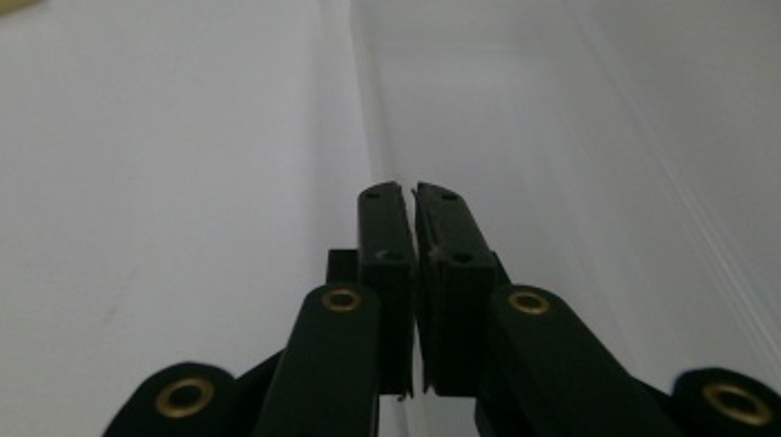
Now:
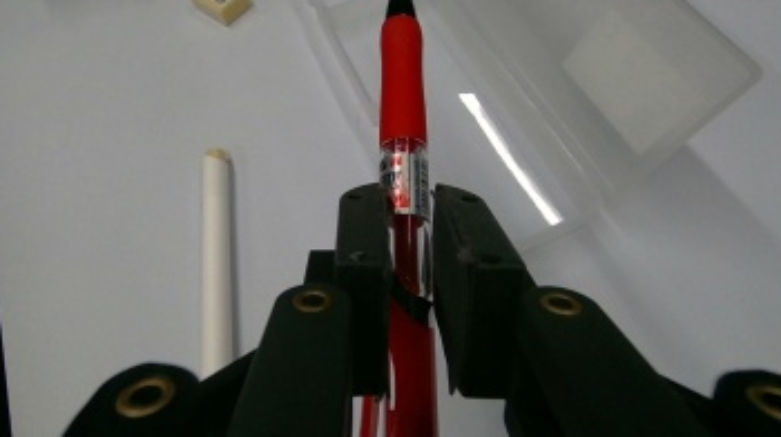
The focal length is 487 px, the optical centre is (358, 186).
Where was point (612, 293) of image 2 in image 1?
out of view
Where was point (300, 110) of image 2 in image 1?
[7, 252]
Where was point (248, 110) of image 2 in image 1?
out of view
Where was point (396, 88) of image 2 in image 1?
moved
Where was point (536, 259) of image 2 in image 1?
out of view
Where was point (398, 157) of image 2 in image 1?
moved
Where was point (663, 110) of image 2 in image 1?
out of view
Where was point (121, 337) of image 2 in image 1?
out of view
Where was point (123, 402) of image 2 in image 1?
on the gripper
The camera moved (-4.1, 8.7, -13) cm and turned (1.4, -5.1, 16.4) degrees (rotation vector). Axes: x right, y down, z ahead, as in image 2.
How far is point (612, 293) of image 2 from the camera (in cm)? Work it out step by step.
Match in image 1: out of view, so can't triangulate
Estimated depth ~ 20.2 cm
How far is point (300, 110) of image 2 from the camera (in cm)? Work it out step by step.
Match in image 1: (7, 252)
Lens distortion: small
With the camera's turn undone = (7, 252) rotated by (-1.4, 5.1, -16.4) degrees = (99, 346)
Parallax in y = 346 - 110 = 236 px
Pixels from centre = 346 - 186 = 160 px
Depth = (focal length * move down - pixels from centre * move ahead) / parallax = (487 * 8.7 - 160 * (-13)) / 236 = (4236.9 - (-2080)) / 236 = 6316.9 / 236 = 26.8 cm
